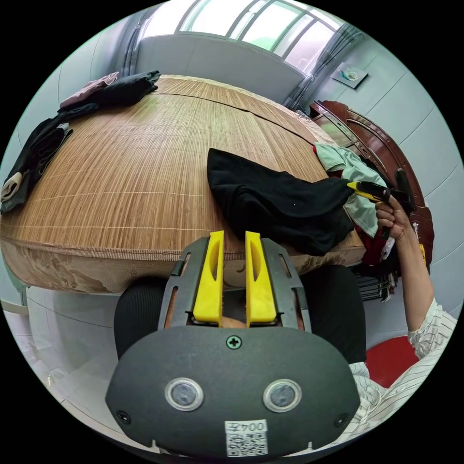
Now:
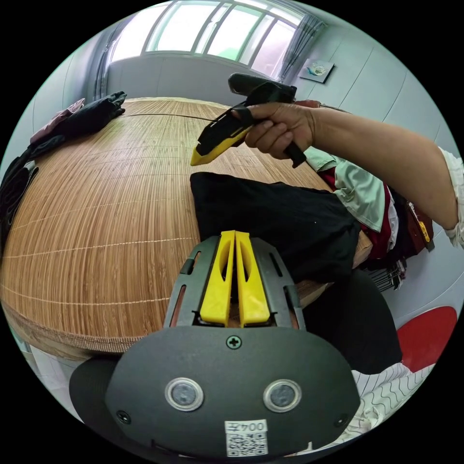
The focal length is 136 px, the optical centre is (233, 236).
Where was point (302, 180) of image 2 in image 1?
[308, 175]
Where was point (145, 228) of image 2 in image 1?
[179, 186]
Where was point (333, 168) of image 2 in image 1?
[341, 170]
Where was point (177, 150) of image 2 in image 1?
[205, 133]
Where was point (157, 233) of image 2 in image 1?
[187, 190]
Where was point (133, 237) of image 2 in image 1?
[170, 190]
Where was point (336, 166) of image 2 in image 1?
[344, 169]
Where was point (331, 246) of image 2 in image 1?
[315, 229]
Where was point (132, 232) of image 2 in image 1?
[169, 187]
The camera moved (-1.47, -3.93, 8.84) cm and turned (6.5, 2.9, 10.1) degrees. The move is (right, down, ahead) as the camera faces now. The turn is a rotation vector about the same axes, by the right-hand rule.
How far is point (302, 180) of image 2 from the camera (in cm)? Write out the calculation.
In image 1: (308, 175)
Lens distortion: too large to triangulate
Depth by eye ≈ 45.5 cm
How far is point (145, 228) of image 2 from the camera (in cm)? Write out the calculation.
In image 1: (179, 186)
Lens distortion: too large to triangulate
Depth by eye ≈ 16.3 cm
